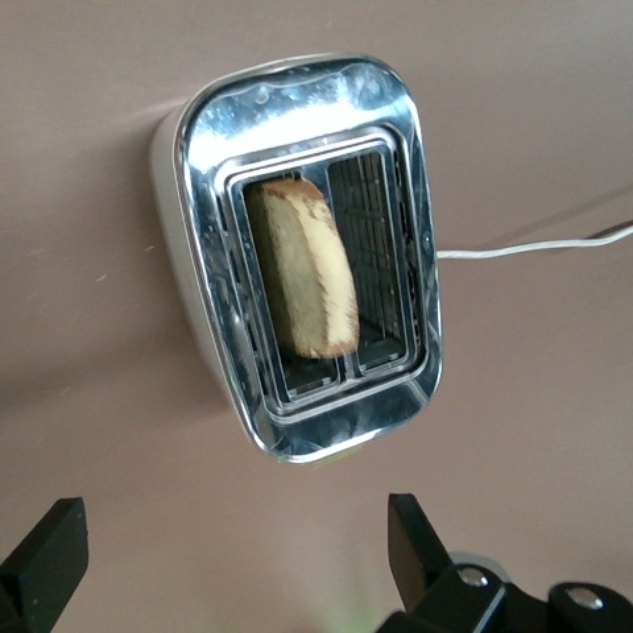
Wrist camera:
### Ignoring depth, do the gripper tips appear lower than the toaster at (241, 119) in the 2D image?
yes

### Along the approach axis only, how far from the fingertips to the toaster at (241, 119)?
12.1 centimetres

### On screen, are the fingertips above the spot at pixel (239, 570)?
yes

